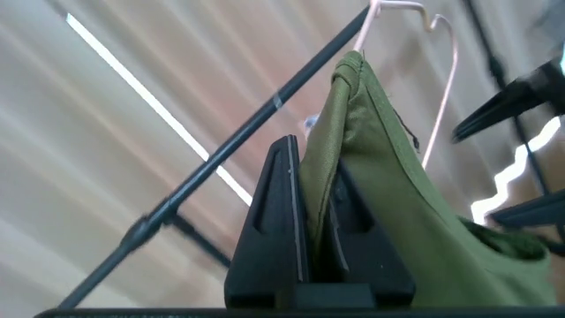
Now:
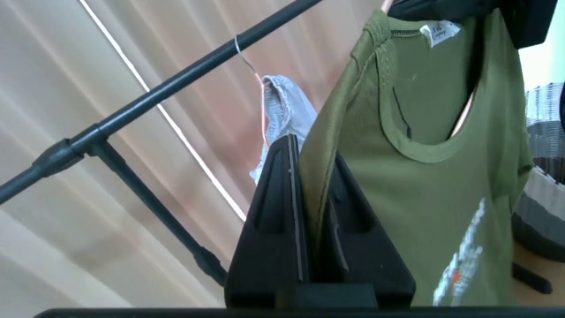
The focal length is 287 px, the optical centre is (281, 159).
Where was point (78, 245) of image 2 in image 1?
[153, 297]
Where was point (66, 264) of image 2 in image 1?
hidden
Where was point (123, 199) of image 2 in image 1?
[186, 249]
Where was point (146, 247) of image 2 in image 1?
[212, 291]
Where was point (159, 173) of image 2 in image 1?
[215, 220]
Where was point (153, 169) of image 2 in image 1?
[210, 217]
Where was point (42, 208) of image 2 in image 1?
[120, 267]
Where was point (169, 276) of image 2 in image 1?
hidden
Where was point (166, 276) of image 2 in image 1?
hidden
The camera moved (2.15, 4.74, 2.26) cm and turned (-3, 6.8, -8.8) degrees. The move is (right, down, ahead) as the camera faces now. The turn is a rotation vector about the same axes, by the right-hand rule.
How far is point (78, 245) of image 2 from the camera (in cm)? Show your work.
Same point in image 1: (153, 297)
Lens distortion: small
Without the rotation = (153, 297) rotated by (3, -6.8, 8.8) degrees = (93, 263)
Disparity in y = 263 - 245 = 18 px
Pixels from centre = 263 - 159 = 104 px
Depth = (focal length · move down - pixels from centre · move ahead) / disparity = (287 · 4.74 - 104 · 2.26) / 18 = (1360.38 - 235.04) / 18 = 1125.34 / 18 = 62.5 cm
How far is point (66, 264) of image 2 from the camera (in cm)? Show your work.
Same point in image 1: hidden, so can't triangulate
Depth ≈ 62.3 cm
